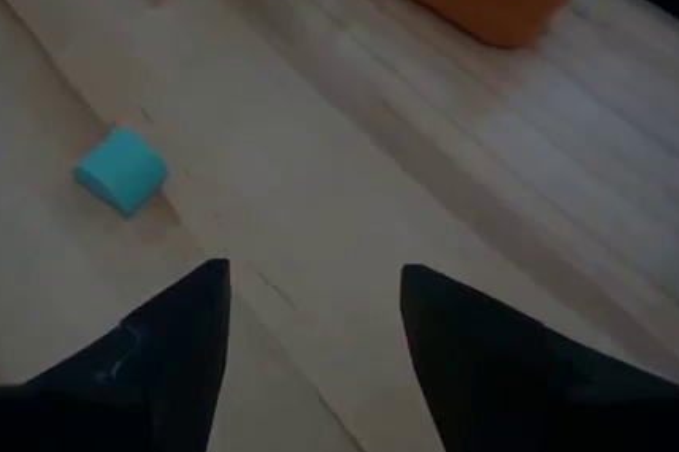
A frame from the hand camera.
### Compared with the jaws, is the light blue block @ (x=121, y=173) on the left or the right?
Left.

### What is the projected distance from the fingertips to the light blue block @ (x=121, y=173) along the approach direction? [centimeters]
Around 12.9cm.

